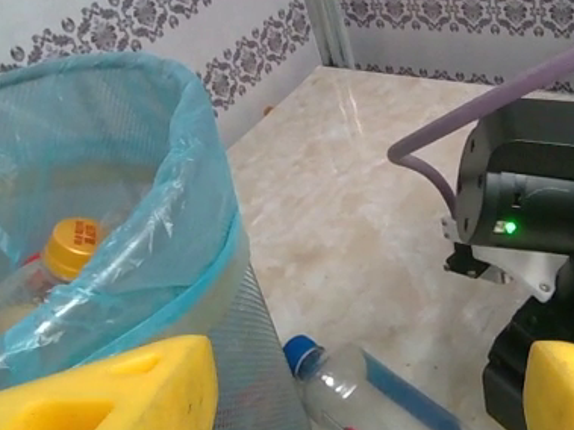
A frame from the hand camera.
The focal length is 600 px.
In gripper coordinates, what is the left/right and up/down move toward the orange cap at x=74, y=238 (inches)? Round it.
Left 6 inches, down 4 inches
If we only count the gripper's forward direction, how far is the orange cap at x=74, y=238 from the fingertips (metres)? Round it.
0.18 metres
